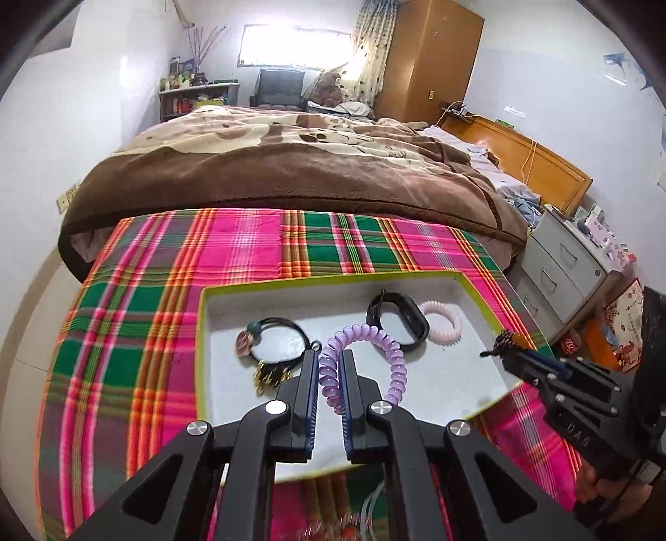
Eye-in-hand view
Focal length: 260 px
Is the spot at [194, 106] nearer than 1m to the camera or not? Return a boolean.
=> False
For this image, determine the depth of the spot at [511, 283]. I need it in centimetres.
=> Around 96.4cm.
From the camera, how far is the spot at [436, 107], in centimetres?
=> That's 164.8cm.
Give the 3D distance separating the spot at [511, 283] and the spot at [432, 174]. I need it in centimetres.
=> Around 61.0cm, point to point.
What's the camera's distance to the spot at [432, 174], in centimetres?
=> It's 88.0cm away.
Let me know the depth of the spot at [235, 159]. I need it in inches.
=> Looks like 23.7in.
